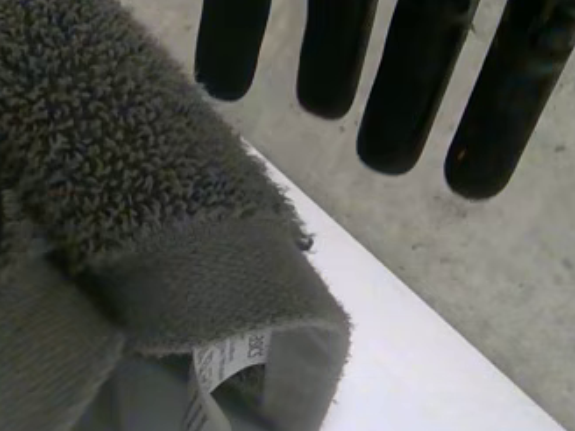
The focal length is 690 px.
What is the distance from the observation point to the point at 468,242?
50.2 centimetres

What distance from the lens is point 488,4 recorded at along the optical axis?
19.17 inches

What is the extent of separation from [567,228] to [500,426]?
5.94 inches

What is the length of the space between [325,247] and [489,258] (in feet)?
0.41

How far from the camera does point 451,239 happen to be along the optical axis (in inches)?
19.93

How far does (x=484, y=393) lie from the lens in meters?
0.43

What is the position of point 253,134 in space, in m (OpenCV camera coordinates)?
(-0.028, -0.065, 0.558)

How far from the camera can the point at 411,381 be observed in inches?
14.31

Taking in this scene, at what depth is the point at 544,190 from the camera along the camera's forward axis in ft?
1.58

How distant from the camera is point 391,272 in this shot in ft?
1.72

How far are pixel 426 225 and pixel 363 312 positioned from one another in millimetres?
134

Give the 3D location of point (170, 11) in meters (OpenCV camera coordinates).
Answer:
(-0.098, -0.170, 0.579)

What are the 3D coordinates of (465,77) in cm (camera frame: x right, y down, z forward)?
(12.4, -9.6, 49.9)

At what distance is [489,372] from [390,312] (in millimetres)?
93

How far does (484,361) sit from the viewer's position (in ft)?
1.58

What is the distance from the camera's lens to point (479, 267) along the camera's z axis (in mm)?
500
